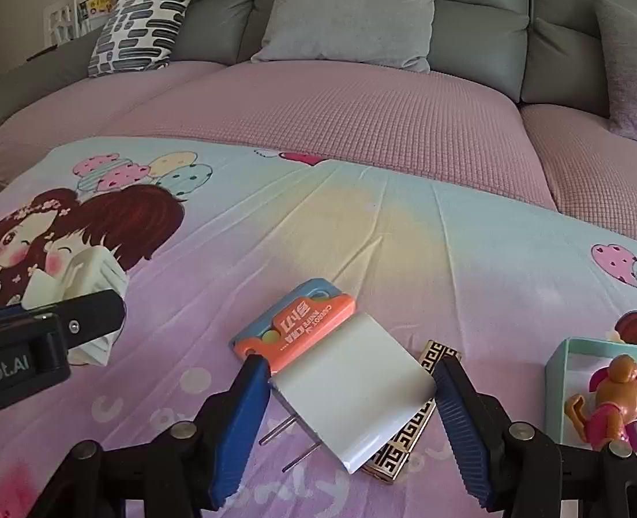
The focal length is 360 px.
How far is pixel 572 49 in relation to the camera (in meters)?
0.579

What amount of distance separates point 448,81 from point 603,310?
613 mm

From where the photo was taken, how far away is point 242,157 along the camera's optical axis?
1.205 ft

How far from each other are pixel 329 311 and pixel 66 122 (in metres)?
0.821

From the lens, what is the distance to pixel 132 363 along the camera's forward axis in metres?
0.191

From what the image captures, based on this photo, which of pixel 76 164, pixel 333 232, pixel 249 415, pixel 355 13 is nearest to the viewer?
pixel 249 415

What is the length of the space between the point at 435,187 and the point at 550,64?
2.211 ft

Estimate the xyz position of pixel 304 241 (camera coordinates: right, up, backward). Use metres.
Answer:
(-0.011, 0.013, -0.263)

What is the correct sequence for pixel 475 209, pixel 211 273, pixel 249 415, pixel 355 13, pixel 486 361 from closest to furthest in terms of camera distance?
1. pixel 249 415
2. pixel 486 361
3. pixel 211 273
4. pixel 475 209
5. pixel 355 13

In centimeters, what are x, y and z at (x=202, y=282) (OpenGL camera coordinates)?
(-8.0, -1.6, -23.6)

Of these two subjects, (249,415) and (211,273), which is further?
(211,273)

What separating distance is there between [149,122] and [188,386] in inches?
19.05

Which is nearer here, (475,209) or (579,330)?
(579,330)

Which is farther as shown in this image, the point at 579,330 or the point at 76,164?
the point at 76,164

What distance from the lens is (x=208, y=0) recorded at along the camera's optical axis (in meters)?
0.868

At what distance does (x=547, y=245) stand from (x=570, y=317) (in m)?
0.079

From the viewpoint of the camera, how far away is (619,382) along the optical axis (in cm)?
12.4

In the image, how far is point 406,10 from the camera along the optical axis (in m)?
0.620

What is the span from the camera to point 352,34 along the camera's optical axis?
648mm

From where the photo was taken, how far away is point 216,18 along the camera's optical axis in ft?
2.832

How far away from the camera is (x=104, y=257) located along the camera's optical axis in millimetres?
145

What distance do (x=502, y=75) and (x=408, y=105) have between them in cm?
42.5

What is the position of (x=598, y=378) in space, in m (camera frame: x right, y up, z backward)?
(0.156, -0.067, -0.145)
